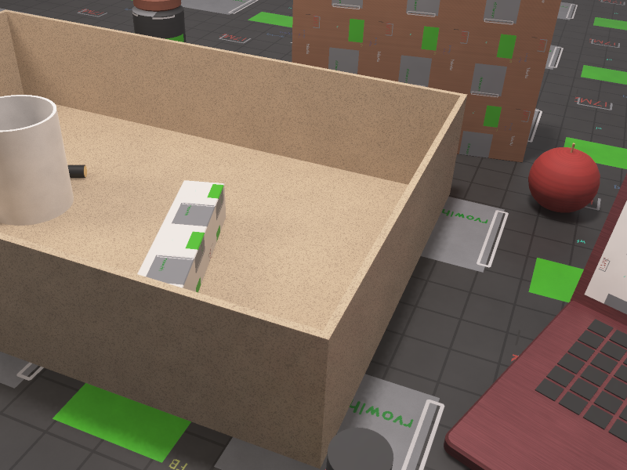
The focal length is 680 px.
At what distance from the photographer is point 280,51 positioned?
3.721 feet

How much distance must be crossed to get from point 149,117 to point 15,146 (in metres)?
0.26

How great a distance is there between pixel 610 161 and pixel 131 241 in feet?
1.93

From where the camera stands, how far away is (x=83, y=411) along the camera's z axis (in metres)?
0.50

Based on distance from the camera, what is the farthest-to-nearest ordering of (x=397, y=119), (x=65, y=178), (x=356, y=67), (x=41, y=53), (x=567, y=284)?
(x=41, y=53) > (x=356, y=67) > (x=397, y=119) > (x=65, y=178) > (x=567, y=284)

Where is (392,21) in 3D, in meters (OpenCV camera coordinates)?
(0.090, -0.244, 0.779)

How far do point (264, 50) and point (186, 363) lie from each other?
78.0cm

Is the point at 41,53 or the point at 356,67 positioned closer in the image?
the point at 356,67

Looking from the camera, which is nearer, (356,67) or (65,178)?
(65,178)

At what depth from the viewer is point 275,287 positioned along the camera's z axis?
0.62 metres

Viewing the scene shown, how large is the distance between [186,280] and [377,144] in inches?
12.11

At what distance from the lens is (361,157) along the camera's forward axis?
78.5cm

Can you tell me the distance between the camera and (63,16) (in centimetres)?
124.3

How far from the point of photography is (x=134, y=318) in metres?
0.46

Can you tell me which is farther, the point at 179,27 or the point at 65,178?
the point at 179,27

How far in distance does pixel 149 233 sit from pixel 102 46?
29.9cm

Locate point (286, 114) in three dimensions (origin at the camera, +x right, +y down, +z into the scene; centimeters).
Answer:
(-3.1, -14.0, 79.4)

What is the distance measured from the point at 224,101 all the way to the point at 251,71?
0.06 m

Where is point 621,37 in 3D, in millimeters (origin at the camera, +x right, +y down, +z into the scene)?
(569, -366, 1263)

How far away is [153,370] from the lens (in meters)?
0.48

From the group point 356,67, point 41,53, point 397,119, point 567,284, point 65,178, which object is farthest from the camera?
point 41,53

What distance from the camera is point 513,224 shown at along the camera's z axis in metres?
0.73

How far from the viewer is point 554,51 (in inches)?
46.64
